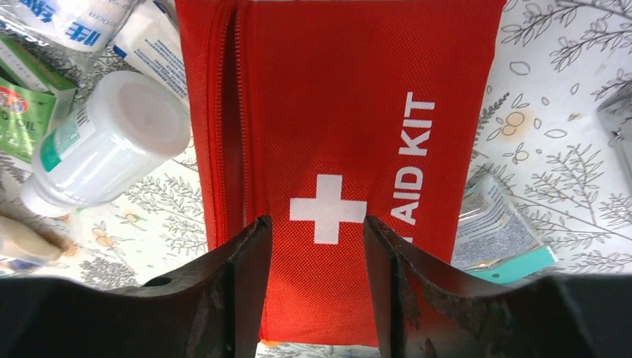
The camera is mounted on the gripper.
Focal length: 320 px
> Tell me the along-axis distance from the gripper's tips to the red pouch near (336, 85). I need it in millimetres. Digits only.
36
